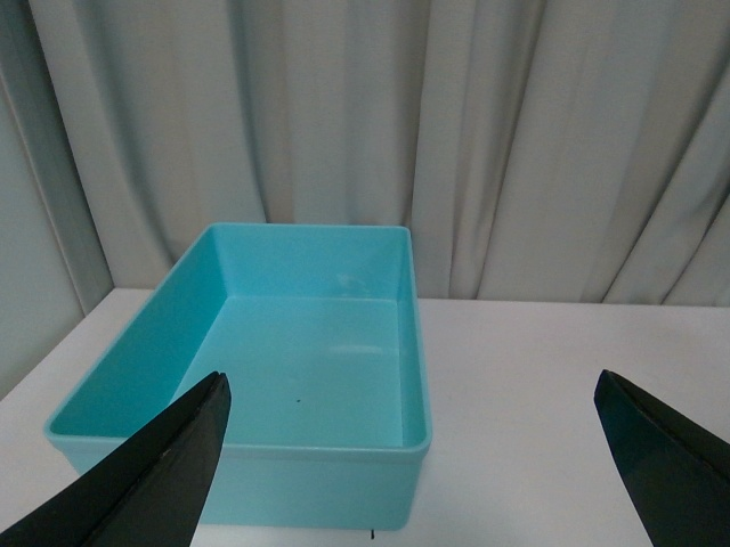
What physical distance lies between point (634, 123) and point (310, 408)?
42.5 centimetres

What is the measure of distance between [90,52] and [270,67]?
0.173 meters

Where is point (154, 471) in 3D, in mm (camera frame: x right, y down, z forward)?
(-33, 30, 71)

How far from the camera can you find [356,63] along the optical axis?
438 mm

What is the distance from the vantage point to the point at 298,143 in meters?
0.484

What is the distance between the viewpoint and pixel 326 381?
458 mm

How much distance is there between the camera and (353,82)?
0.448 meters

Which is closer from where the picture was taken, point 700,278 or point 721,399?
point 721,399

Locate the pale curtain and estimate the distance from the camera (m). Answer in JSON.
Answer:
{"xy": [343, 114], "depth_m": 0.464}

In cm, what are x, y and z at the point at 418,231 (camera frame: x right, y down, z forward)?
(6.3, -5.7, 53.5)

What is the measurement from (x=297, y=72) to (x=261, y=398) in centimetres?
32.0

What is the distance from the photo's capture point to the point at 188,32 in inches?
16.70

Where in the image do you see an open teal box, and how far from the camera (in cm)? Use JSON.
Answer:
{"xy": [241, 484], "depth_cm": 28.8}

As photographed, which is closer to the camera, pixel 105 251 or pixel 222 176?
pixel 222 176

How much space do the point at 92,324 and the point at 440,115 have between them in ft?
1.545

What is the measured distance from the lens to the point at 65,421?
29.0 centimetres

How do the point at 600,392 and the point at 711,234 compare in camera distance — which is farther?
the point at 711,234

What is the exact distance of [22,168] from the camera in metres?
0.457

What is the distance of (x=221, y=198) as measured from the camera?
1.724 feet
